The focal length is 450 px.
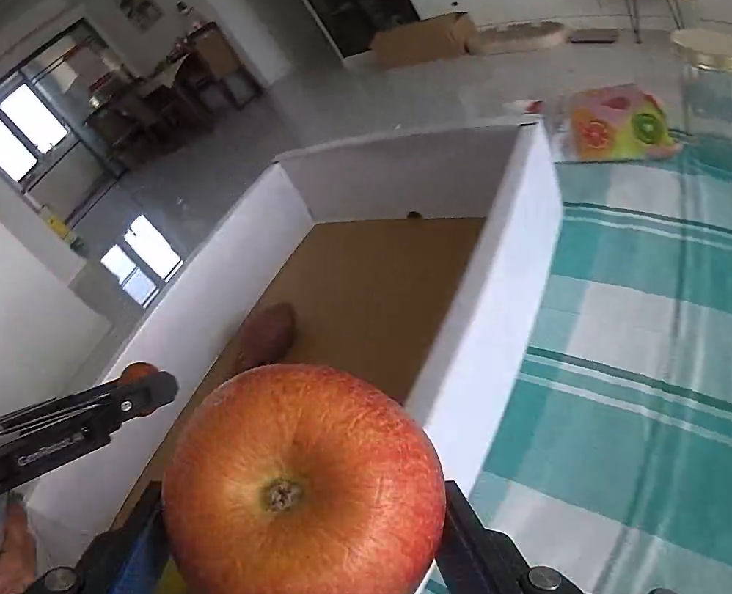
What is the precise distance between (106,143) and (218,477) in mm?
5285

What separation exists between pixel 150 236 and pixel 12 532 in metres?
2.711

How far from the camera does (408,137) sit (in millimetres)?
397

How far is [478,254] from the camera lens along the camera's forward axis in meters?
0.253

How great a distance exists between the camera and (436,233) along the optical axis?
1.422ft

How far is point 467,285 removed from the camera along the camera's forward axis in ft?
0.785

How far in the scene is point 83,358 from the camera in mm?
1726

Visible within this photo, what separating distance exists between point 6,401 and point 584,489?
204.0 centimetres

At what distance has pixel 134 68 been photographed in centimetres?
434.7

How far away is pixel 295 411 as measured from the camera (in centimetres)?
9.5

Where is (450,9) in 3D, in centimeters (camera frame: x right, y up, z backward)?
(59.7, 184.4, -243.1)

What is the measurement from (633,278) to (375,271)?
9.28 inches

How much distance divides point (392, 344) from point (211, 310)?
0.191 m

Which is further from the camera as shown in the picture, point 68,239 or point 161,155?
point 161,155

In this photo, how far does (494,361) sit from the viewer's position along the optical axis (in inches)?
10.25

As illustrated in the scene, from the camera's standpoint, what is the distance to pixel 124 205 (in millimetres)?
3454

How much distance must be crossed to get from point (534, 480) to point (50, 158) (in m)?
5.397

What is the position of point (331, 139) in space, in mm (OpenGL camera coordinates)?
(-160, 830, -2271)

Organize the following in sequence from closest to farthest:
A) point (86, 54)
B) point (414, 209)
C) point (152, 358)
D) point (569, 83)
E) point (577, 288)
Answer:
point (577, 288) < point (152, 358) < point (414, 209) < point (569, 83) < point (86, 54)

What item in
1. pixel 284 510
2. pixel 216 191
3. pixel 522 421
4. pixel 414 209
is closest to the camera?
pixel 284 510

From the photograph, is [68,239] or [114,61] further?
[114,61]

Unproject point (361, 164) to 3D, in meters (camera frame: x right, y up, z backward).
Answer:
(-0.002, 0.135, -0.446)

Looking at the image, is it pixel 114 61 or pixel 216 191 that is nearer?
pixel 216 191
